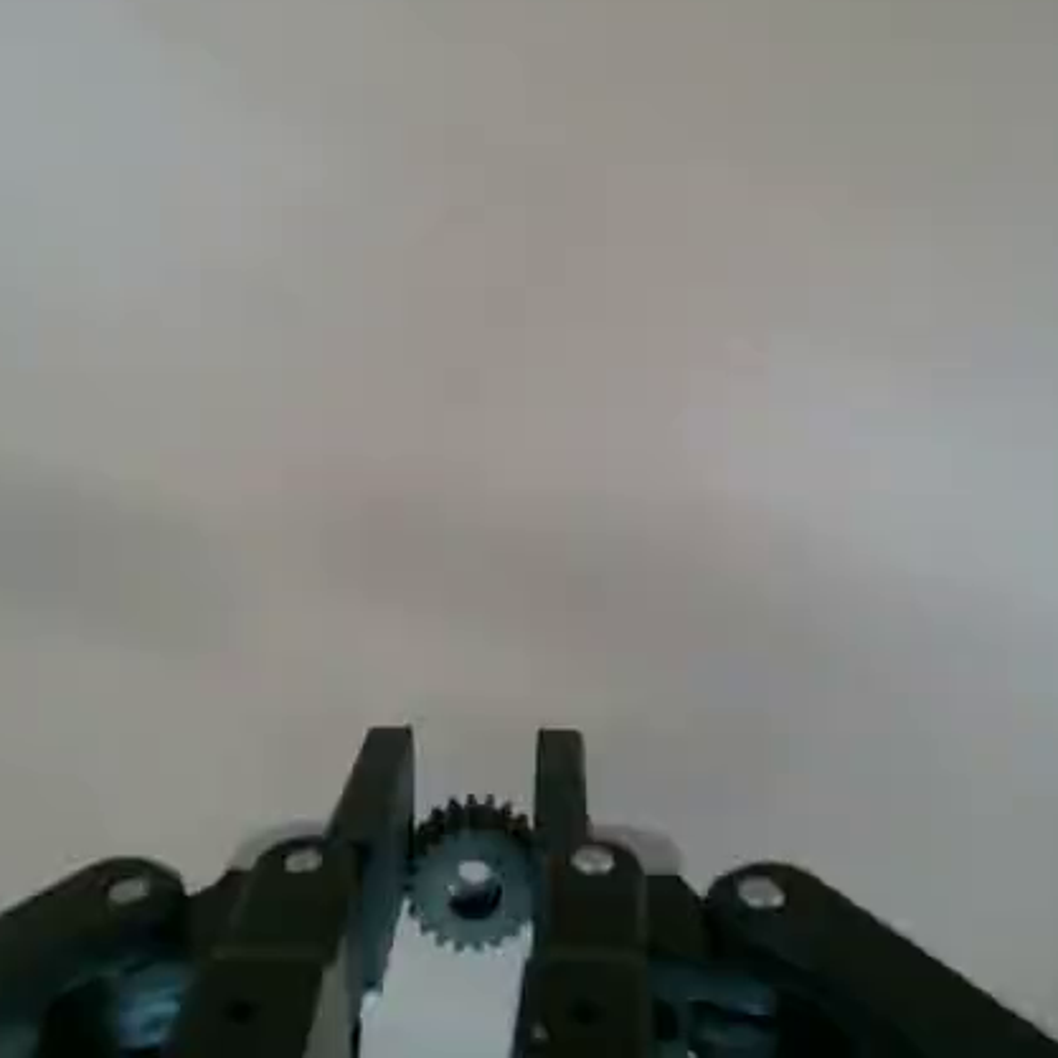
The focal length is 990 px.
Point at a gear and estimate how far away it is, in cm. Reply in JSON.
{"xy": [470, 881], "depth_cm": 14.4}
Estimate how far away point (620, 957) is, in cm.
8.6
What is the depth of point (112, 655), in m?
0.264
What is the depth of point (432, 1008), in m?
0.290
